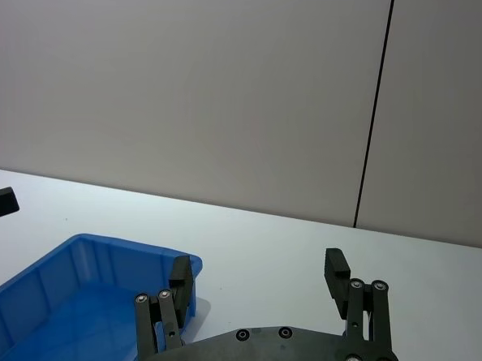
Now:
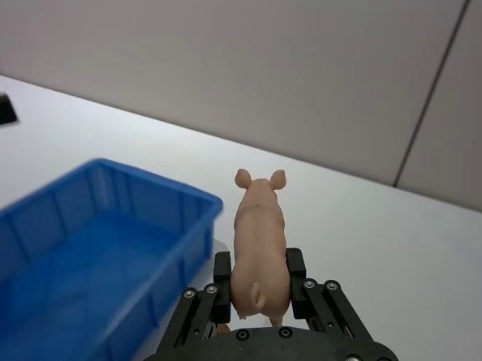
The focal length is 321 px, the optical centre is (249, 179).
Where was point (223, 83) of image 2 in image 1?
[189, 152]
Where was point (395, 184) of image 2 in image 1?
[354, 225]
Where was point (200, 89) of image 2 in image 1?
[168, 159]
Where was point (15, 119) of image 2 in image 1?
[18, 209]
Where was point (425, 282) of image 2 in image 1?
[391, 310]
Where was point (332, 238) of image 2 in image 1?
[304, 282]
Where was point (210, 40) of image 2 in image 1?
[174, 116]
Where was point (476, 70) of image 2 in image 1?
[399, 123]
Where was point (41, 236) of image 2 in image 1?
[26, 317]
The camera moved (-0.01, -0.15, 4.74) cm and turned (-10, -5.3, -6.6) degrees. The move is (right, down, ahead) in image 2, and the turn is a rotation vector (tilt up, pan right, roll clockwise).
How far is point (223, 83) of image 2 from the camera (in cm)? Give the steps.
Match in image 1: (189, 152)
Lens distortion: small
Without the rotation = (189, 152) rotated by (10, 5.3, 6.6) degrees = (225, 90)
Disparity in y = 90 − 83 = 7 px, too small to triangulate
Estimated depth ≈ 56.9 cm
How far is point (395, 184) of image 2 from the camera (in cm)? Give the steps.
Match in image 1: (354, 225)
Lens distortion: small
Without the rotation = (354, 225) rotated by (10, 5.3, 6.6) degrees = (383, 183)
Disparity in x = 383 − 395 = -12 px
Pixels from centre = 383 − 249 = 134 px
Depth = (focal length × move right − pixels from centre × move ahead) / disparity = (321 × (-0.01) − 134 × 4.74) / (-12) = (-3.21 − 635.16) / (-12) = -638.37 / (-12) = 53.2 cm
